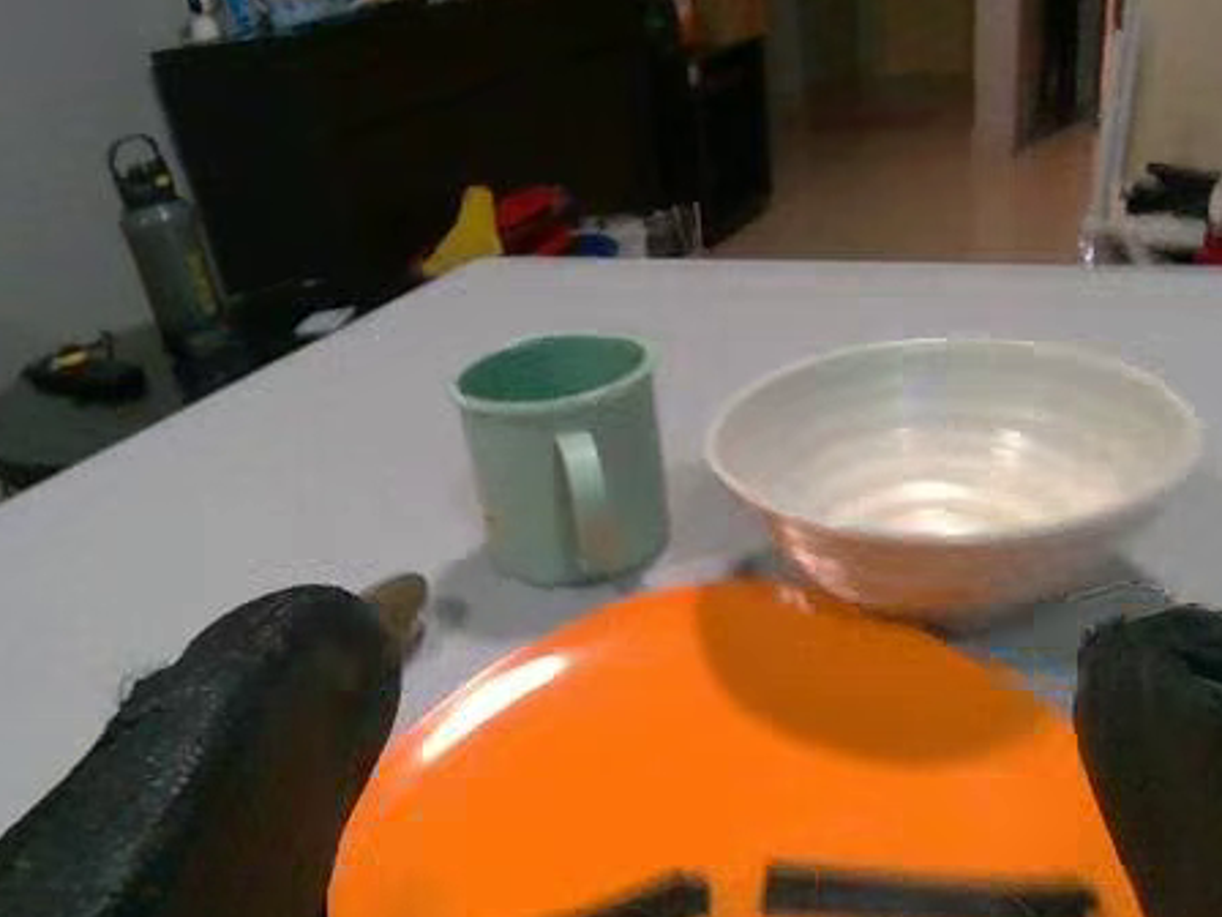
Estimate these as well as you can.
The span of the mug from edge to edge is 7.0 centimeters.
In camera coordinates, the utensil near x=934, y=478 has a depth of 43.3 centimeters.
